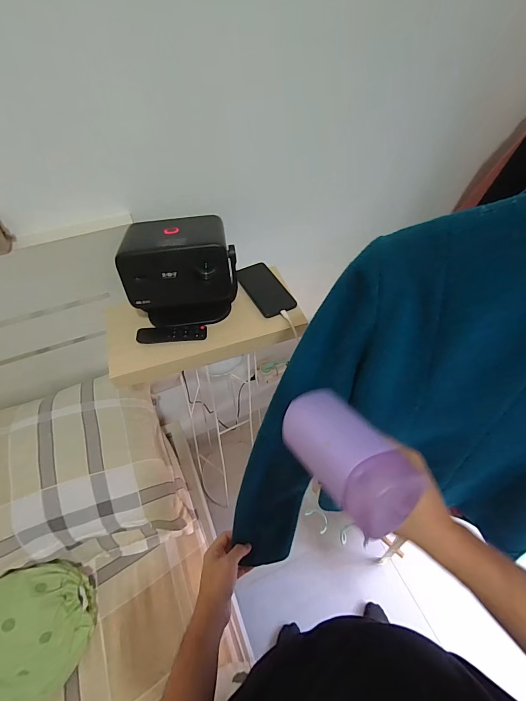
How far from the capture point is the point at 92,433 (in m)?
0.77

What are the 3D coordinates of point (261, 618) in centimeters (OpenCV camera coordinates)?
(-0.5, 122.1, 152.9)

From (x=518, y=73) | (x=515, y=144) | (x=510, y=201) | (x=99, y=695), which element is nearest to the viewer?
(x=510, y=201)

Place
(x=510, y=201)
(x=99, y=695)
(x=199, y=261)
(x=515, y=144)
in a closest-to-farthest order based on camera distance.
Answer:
(x=510, y=201) → (x=199, y=261) → (x=99, y=695) → (x=515, y=144)

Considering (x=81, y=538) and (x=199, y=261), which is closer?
(x=199, y=261)

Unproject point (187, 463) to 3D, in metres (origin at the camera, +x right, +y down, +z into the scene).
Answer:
(-0.264, 0.392, 1.166)

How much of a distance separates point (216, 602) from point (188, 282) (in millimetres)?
508

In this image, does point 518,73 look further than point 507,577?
Yes

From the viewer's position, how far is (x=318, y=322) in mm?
371

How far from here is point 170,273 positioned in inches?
22.62

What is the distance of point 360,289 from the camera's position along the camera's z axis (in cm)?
32.9

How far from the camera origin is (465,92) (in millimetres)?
1008

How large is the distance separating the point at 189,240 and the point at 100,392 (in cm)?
50.0

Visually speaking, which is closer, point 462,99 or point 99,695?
point 99,695

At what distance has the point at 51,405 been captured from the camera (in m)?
0.80

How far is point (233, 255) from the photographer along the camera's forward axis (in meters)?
0.63

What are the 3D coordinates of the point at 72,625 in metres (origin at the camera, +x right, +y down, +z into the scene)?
(-0.377, 0.543, 0.664)

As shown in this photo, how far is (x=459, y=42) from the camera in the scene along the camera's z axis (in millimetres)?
967

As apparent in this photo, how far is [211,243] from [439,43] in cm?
104.6

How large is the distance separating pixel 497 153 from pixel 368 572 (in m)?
1.62

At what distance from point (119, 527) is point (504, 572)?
70.1cm

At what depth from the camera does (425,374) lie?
0.39 metres

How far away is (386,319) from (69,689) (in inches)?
36.51
